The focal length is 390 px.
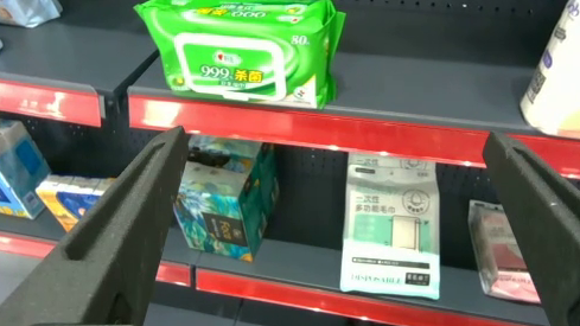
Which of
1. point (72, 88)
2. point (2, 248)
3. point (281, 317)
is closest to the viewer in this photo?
point (72, 88)

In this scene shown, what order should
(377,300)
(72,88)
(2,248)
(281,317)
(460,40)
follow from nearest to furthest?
(72,88) < (460,40) < (377,300) < (2,248) < (281,317)

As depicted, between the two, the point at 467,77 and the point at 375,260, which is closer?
the point at 467,77

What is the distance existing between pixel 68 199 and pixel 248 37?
47.0 cm

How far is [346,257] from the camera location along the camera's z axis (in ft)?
2.159

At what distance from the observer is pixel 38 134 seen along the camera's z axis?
81.1 centimetres

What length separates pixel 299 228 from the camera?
75.7 cm

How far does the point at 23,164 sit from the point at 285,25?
620mm

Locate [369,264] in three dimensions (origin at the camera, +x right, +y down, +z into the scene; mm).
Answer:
(135, 171, 653)

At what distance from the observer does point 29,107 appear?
0.478 meters

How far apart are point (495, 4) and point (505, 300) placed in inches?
19.03

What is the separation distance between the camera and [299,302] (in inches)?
26.13

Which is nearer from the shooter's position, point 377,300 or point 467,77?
point 467,77

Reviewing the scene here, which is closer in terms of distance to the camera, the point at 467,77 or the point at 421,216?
the point at 467,77

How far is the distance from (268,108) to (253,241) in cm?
33.3

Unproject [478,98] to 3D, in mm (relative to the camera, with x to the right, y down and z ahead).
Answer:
(214, -73, 431)

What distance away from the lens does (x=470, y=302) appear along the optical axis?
0.648m

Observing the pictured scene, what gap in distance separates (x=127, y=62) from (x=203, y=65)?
151 millimetres

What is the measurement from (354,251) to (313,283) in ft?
0.286

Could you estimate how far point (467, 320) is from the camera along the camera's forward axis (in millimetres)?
636

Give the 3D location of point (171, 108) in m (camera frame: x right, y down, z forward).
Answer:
(-0.130, -0.061, 0.442)

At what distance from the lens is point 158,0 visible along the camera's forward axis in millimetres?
404

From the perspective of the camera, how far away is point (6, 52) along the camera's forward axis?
0.516 m
